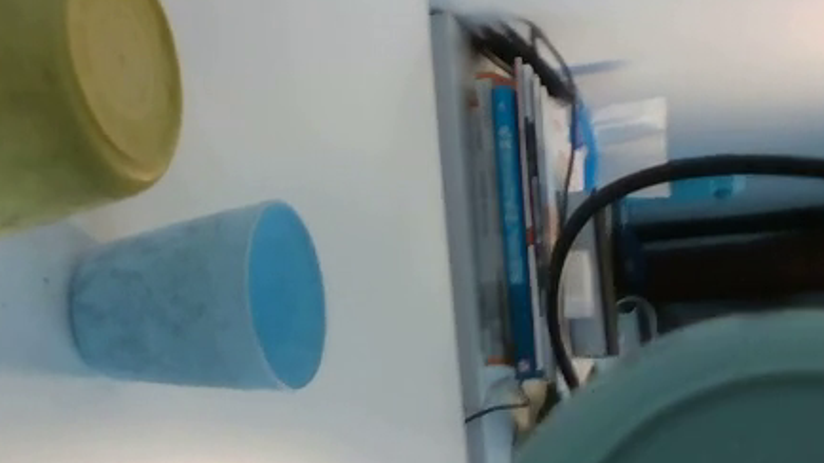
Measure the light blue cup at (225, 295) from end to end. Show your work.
Real size ≈ 10.7 cm
Endpoints: (71, 295), (323, 295)
Size in the image = 323 − 71 = 252 px
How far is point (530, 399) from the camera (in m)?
1.21
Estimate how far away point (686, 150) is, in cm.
180.3
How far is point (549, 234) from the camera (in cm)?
110.7
